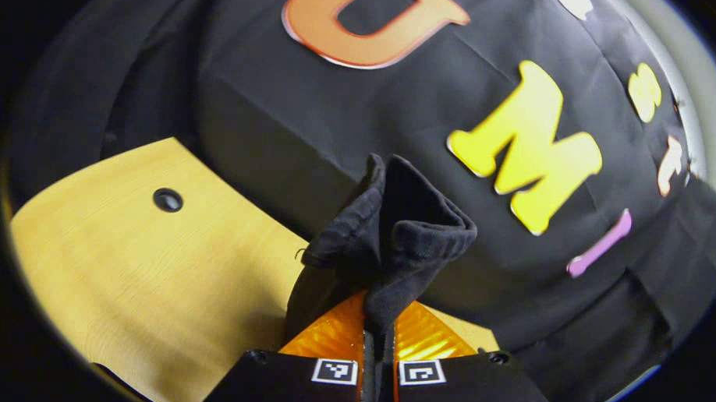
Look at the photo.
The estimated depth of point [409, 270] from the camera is 0.09 metres.
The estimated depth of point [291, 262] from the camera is 0.45 metres.
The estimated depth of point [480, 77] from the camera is 0.36 metres.
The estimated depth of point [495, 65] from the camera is 0.35 metres.
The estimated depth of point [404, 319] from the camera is 0.10 metres.
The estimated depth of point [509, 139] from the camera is 0.40 metres.
